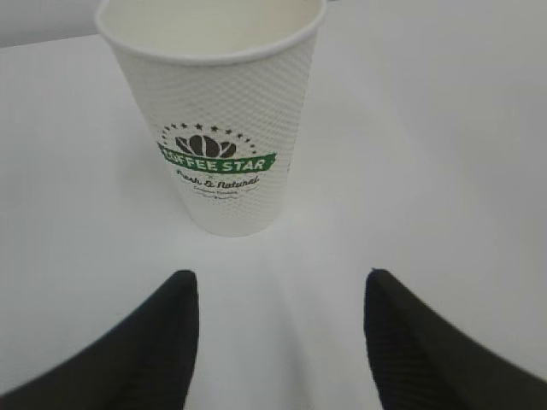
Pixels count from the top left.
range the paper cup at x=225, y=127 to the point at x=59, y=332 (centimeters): 13
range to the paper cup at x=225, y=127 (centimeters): 17
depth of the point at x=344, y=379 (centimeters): 19
